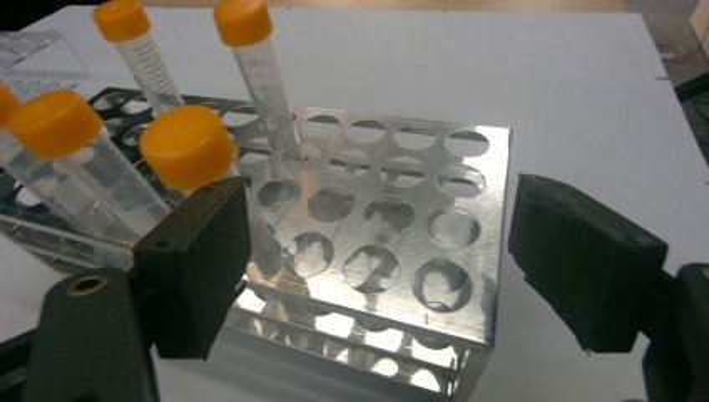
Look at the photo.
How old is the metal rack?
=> The photo can't show how old the rack is.
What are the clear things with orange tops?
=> Capped plastic tubes
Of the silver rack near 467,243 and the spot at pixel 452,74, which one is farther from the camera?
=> The spot at pixel 452,74
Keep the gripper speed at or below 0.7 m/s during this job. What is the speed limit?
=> The gripper speed limit is 0.7 m/s.
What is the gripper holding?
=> The gripper's fingers are open and it doesn't appear to be holding anything.
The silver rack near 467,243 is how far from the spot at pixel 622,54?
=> Approximately 316 mm
